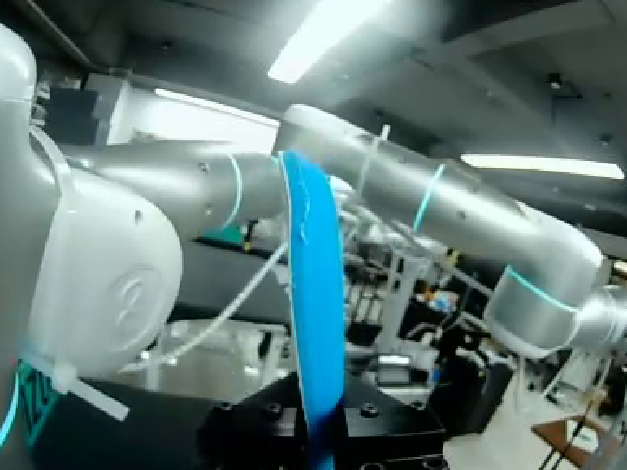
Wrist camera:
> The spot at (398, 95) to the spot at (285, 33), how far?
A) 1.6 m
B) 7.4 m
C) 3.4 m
A) 1.6 m
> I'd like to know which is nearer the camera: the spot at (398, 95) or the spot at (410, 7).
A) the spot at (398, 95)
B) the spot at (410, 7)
B) the spot at (410, 7)
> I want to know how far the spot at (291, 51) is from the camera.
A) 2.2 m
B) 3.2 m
A) 2.2 m
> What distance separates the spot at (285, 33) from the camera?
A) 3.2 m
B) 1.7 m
A) 3.2 m
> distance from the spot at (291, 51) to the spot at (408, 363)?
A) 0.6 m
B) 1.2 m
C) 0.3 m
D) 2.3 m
D) 2.3 m
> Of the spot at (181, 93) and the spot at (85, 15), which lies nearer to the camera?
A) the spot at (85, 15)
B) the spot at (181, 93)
A) the spot at (85, 15)
